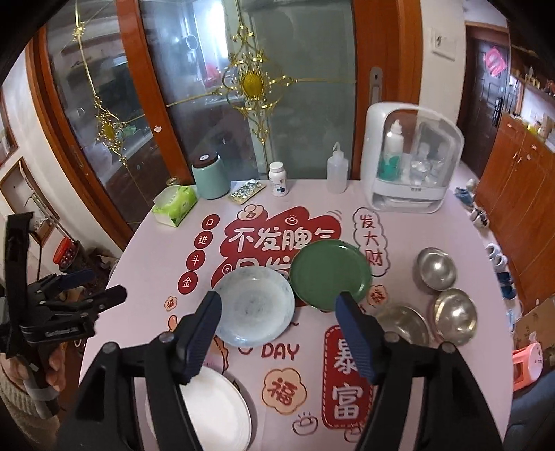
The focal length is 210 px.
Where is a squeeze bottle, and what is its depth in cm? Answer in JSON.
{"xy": [336, 172], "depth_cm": 57.7}
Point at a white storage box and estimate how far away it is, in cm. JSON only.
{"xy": [413, 163], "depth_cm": 45.2}
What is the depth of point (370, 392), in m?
0.283
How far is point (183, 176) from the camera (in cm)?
74.5
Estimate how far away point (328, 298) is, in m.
0.416
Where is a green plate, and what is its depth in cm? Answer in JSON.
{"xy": [330, 274], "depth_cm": 45.2}
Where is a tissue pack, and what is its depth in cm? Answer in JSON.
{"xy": [175, 205], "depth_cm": 60.4}
